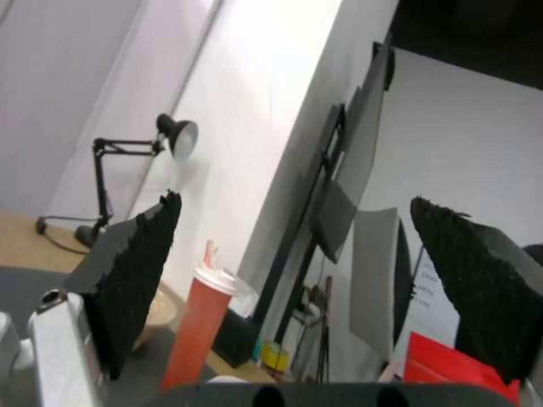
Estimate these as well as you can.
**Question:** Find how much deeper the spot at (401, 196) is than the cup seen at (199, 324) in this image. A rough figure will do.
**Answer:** 96 in.

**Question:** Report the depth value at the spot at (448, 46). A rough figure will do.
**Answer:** 124 in.

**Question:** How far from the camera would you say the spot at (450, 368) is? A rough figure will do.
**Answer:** 11 in.

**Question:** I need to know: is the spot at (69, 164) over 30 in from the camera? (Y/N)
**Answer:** Y.

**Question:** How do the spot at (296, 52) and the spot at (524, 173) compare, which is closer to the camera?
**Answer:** The spot at (296, 52).

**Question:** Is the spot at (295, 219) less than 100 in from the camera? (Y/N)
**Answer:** Y.

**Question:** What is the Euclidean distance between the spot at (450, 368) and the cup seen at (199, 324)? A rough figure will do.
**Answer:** 15 in.

